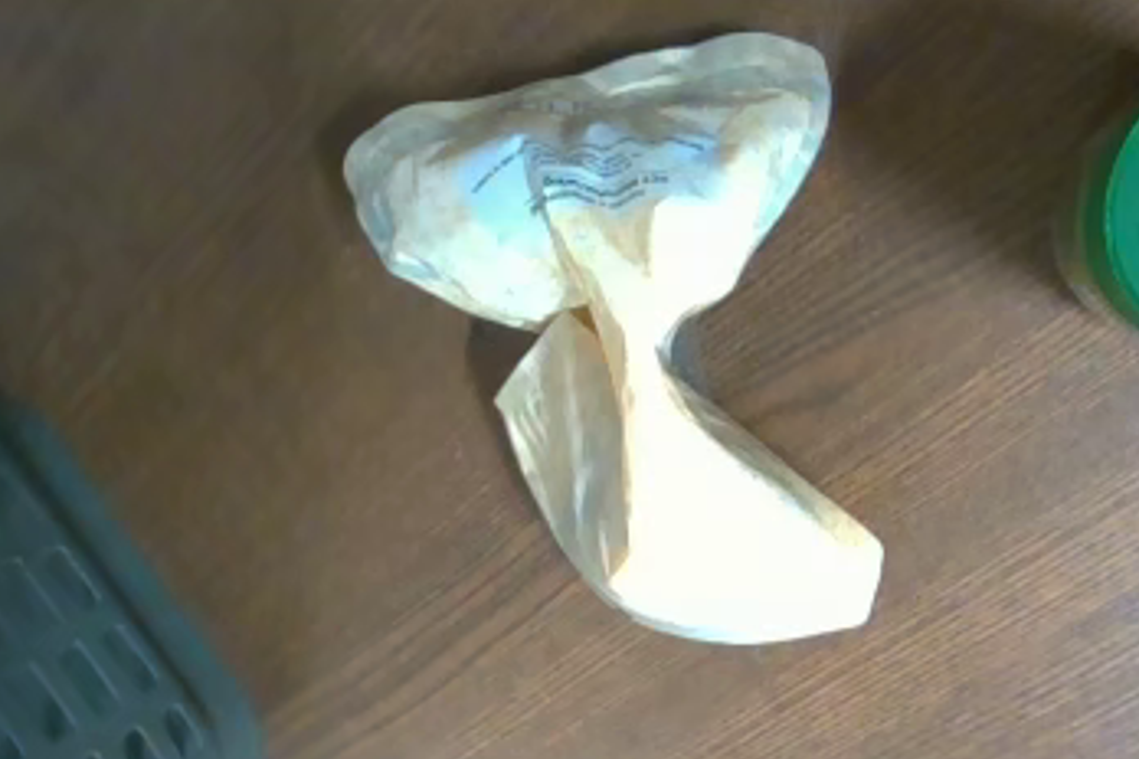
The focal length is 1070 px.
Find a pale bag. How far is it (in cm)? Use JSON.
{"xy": [567, 201], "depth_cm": 27.0}
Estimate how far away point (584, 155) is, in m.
0.28
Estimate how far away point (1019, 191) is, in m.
0.30
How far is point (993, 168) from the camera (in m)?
0.30
